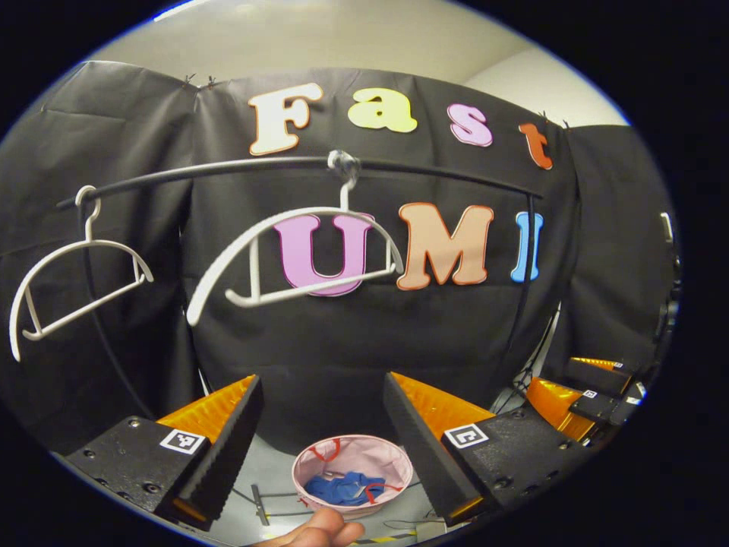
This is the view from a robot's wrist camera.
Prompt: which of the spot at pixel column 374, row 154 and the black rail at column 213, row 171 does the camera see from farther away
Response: The spot at pixel column 374, row 154

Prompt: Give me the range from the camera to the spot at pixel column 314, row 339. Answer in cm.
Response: 76 cm

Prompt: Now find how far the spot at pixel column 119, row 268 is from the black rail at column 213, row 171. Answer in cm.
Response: 45 cm

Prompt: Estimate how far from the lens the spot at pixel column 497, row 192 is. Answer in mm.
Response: 743 mm

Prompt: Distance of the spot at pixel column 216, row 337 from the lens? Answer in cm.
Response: 70 cm

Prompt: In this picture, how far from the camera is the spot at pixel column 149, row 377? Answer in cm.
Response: 46 cm

